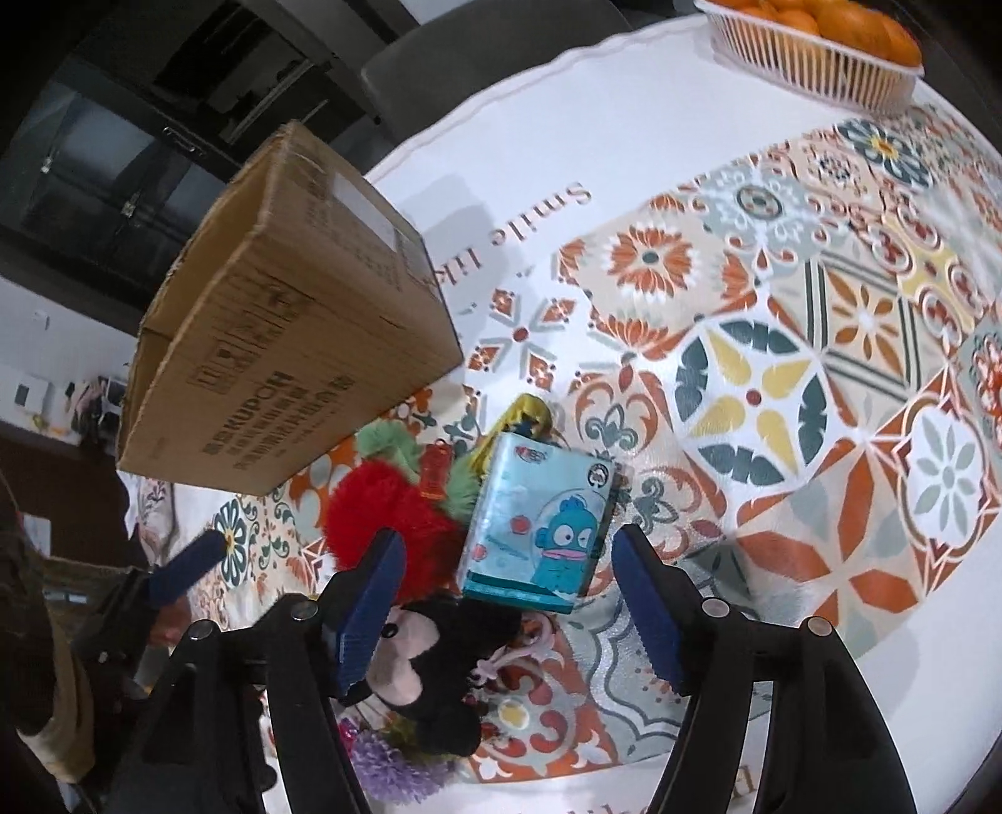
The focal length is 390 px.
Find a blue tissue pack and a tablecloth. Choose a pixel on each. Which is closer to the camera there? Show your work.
Blue tissue pack: pixel (539, 533), depth ≈ 15.4 cm
Tablecloth: pixel (627, 126), depth ≈ 23.0 cm
Depths: 15.4 < 23.0
Closer to the camera: blue tissue pack
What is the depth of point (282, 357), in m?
0.168
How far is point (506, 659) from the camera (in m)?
0.162
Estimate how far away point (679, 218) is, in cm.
19.6
